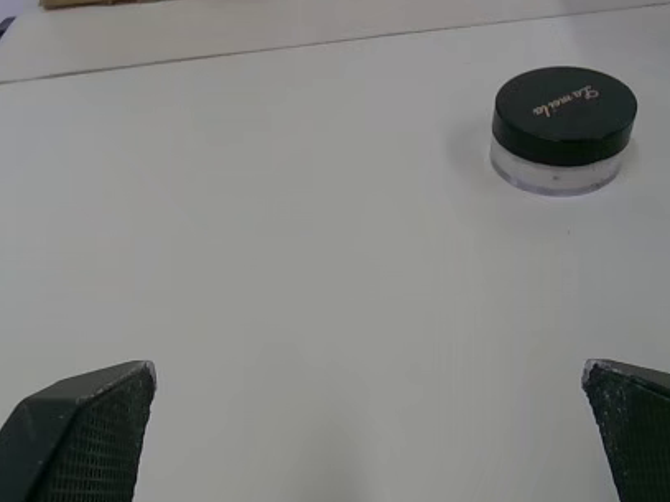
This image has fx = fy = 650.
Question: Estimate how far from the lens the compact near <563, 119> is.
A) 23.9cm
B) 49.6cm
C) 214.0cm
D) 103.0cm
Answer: A)

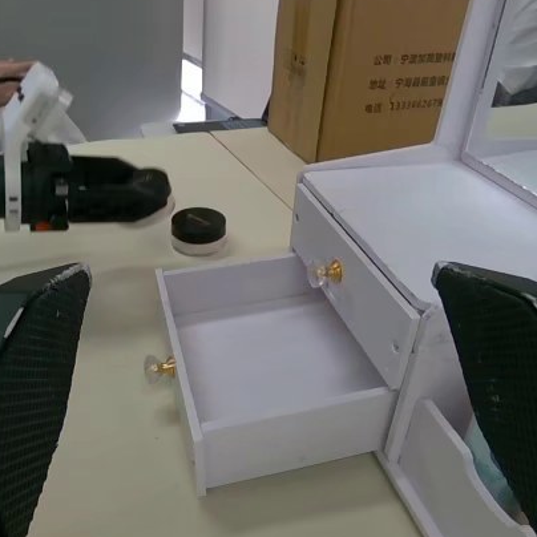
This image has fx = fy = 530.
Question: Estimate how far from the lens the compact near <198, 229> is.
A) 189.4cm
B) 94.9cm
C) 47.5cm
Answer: C)

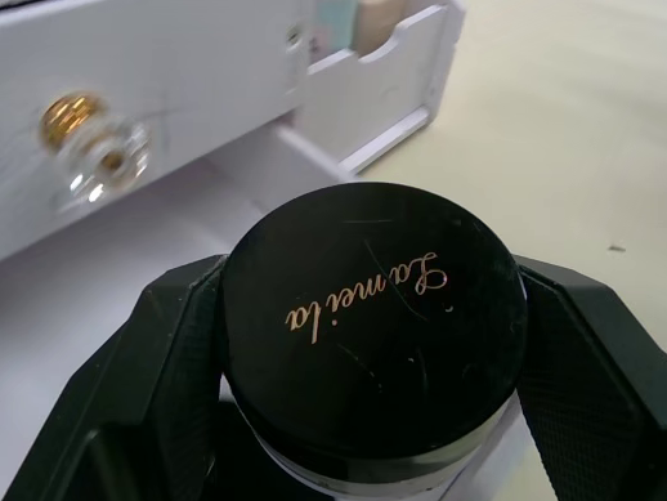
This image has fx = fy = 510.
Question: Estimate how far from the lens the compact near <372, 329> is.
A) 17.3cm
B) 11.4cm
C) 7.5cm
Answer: C)

